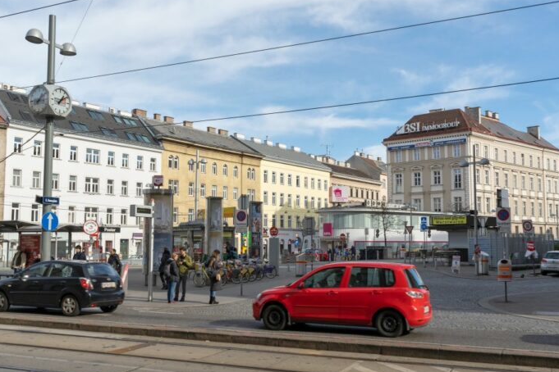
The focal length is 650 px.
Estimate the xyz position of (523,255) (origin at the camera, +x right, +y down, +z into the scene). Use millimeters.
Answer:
(16566, 4715, 44026)

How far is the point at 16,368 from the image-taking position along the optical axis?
9707mm

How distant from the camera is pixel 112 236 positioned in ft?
208

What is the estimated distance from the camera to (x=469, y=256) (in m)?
46.7

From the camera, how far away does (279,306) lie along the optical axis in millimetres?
14110

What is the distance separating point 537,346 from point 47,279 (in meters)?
12.4

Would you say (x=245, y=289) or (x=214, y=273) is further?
(x=245, y=289)

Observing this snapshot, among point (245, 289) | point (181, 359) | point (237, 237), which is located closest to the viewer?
point (181, 359)

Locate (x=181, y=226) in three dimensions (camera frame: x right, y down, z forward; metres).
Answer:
(-5.90, 2.45, 38.88)

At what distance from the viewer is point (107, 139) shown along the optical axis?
211ft

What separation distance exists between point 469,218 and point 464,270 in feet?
26.3

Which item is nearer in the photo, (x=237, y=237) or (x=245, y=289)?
(x=245, y=289)

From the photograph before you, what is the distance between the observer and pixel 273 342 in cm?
1244

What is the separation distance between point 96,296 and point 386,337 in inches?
317

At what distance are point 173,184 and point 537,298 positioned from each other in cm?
5384

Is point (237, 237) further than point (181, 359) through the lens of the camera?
Yes

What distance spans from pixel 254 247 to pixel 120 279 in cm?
2626

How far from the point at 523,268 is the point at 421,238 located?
124ft

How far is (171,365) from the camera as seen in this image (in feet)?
33.6

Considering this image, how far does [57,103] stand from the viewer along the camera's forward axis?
20.5m

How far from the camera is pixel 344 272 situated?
44.7 feet

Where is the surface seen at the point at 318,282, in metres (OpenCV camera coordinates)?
(0.84, 2.06, 13.80)

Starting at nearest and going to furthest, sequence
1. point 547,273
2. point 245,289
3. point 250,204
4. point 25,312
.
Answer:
point 25,312, point 245,289, point 547,273, point 250,204
